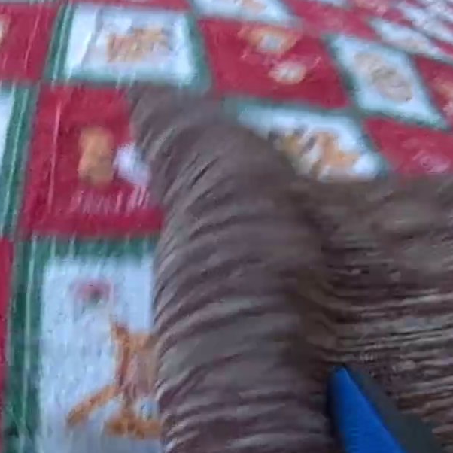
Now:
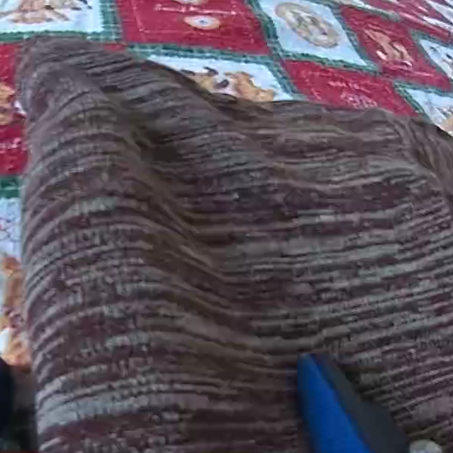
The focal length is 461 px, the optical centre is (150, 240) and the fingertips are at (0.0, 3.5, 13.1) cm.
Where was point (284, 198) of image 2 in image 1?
[399, 277]
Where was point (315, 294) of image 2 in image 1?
[418, 371]
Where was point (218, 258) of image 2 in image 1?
[337, 337]
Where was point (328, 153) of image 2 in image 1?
[429, 236]
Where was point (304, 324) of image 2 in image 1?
[408, 399]
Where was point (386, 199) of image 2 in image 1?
out of view
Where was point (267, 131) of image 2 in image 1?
[375, 213]
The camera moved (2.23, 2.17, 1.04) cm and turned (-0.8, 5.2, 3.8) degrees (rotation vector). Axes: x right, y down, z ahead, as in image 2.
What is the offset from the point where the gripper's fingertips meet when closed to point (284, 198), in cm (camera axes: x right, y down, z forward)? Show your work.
Match in image 1: (399, 277)
Lens distortion: large, but it mostly cancels out here
Without the rotation = (399, 277) rotated by (0.8, -5.2, -3.8) degrees = (349, 255)
Disparity in x = 349 − 284 = 65 px
Pixels from centre = 349 − 150 = 199 px
Depth = (focal length × move right − pixels from centre × move ahead) ÷ disparity = (461 × 2.23 − 199 × 1.04) ÷ 65 = (1028.03 − 206.96) ÷ 65 = 821.07 ÷ 65 = 12.6 cm
Right of the camera = (x − centre x) × depth ÷ focal length = (284 − 150) × 12.6 ÷ 461 = 3.7 cm
Down from the camera = (y − centre y) × depth ÷ focal length = (198 − 240) × 12.6 ÷ 461 = -1.1 cm
From the fingertips = (right, down, depth) − fingertips = (3.7, -1.1, 12.6) − (0.0, 3.5, 13.1) = (3.7, -4.6, -0.5) cm
Between the fingers? no
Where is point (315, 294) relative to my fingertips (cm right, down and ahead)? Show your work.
Match in image 1: (418, 371)
Lens distortion: too large to triangulate
Depth ≈ 12.1 cm
Right of the camera ≈ 4.6 cm
Down from the camera ≈ 1.5 cm
From the fingertips = (right, down, depth) − fingertips = (4.6, 1.5, 12.1) − (0.0, 3.5, 13.1) = (4.6, -2.0, -1.0) cm
Between the fingers? no
